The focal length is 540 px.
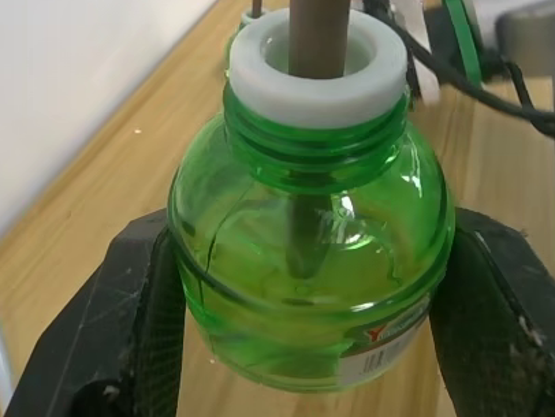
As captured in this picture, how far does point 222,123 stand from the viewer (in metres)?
0.077

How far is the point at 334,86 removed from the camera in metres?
0.060

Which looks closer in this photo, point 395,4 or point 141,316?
point 141,316

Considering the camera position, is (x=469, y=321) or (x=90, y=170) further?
(x=90, y=170)

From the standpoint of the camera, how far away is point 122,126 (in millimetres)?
379

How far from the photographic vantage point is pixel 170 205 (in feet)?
0.272

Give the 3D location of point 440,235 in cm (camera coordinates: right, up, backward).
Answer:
(2.3, -0.4, -7.7)

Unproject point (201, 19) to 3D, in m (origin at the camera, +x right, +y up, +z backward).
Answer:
(-0.069, 0.173, -0.481)

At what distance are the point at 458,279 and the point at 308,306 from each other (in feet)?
0.077

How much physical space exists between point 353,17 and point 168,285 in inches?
1.79

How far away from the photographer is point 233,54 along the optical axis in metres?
0.066

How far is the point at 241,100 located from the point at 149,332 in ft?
0.101

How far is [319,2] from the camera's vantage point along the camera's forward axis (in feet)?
0.194

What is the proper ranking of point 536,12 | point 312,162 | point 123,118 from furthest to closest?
point 123,118, point 536,12, point 312,162

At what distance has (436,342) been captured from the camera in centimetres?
9.1

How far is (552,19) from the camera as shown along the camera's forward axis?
27.3 centimetres

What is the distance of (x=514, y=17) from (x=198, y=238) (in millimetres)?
267

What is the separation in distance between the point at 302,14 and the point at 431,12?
0.267 m

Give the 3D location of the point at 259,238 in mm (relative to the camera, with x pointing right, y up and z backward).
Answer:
(-2, -4, -73)

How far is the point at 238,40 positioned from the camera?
6.8 cm

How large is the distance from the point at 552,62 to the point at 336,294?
10.85 inches

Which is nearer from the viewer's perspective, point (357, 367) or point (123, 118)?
point (357, 367)

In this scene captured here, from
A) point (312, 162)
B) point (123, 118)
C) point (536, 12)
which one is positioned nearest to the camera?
point (312, 162)
